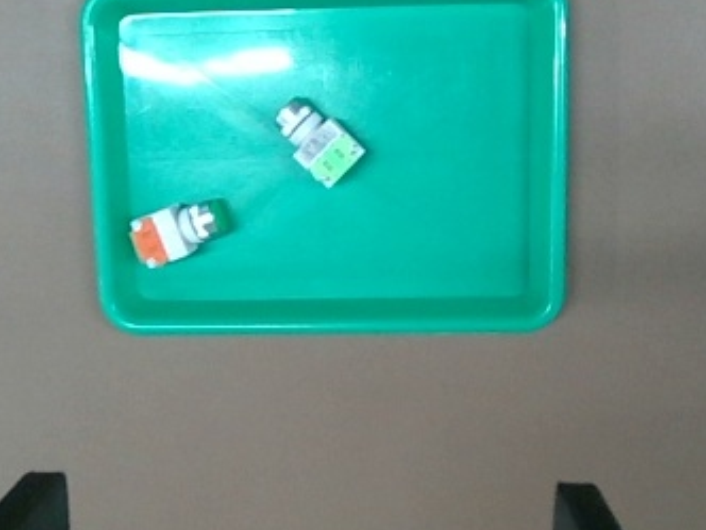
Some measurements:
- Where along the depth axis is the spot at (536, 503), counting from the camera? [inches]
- 25.5 in from the camera.
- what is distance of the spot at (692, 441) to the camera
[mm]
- Roughly 631 mm.
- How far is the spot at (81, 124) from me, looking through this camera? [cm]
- Its depth is about 60.5 cm.
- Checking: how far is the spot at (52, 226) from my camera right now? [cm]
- The spot at (52, 226) sits about 62.3 cm away.
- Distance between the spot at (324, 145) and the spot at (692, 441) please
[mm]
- I get 358 mm.
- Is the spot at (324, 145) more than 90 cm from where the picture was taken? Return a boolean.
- False
